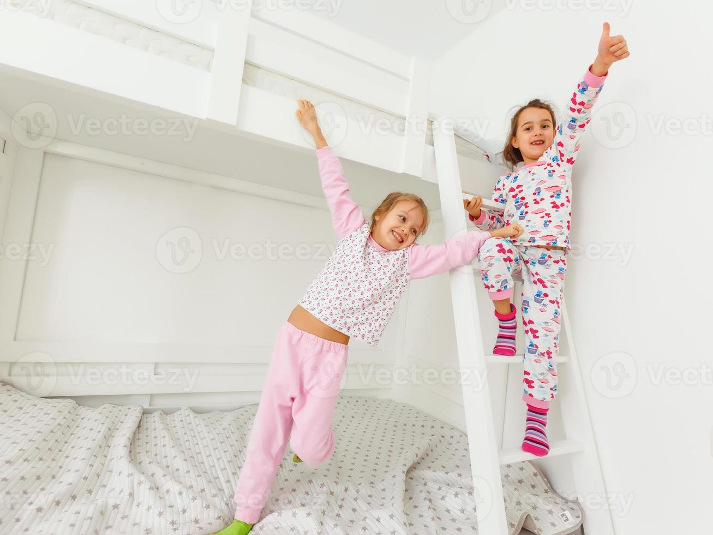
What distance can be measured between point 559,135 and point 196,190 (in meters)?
1.67

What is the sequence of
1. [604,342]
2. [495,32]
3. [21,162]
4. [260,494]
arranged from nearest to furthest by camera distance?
[260,494] < [604,342] < [21,162] < [495,32]

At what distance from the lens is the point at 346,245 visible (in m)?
1.36

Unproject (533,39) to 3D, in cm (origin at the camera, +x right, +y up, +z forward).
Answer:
(87, 112, 197)

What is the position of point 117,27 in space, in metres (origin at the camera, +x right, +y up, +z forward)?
(-0.62, 0.62, 1.05)

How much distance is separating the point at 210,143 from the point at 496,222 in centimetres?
117

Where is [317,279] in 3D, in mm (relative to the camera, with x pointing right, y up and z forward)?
(-135, -42, 1389)

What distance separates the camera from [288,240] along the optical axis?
228 cm

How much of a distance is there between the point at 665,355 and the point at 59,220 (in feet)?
7.95

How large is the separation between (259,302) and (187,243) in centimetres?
48

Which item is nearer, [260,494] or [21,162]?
[260,494]

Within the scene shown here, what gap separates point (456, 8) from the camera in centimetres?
230

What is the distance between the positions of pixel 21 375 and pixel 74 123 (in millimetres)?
1093

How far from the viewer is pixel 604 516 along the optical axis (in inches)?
50.8

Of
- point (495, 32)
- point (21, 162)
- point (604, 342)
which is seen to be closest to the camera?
point (604, 342)

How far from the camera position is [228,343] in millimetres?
2128

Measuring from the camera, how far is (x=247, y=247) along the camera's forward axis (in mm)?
2178

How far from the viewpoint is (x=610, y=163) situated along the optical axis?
1443mm

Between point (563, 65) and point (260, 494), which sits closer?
point (260, 494)

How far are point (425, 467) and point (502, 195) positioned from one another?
109cm

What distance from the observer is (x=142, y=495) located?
3.81 feet

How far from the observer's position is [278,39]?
1.25 meters

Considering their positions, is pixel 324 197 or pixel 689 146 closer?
pixel 689 146
